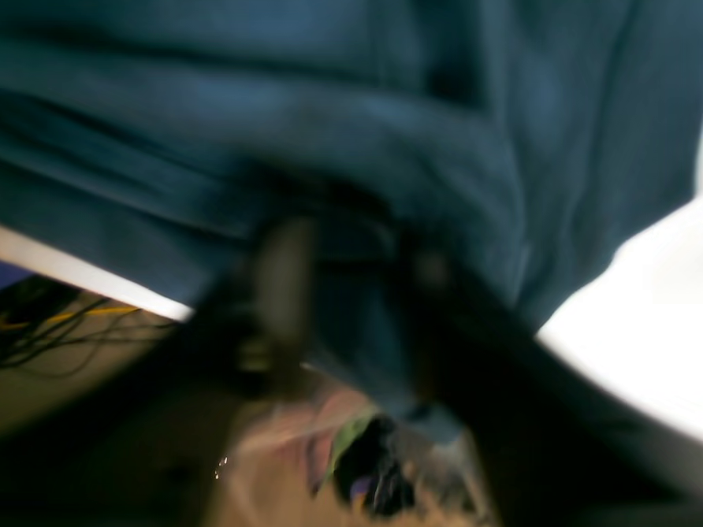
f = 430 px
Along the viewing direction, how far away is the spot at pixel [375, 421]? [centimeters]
That's 74.4 centimeters.
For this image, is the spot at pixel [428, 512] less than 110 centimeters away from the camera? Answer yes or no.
yes
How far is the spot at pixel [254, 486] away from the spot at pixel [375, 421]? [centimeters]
I'd say 25.7 centimeters.
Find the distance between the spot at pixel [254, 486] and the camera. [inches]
About 30.5 inches.
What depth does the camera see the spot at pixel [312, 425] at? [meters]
The spot at pixel [312, 425] sits about 0.714 meters away.
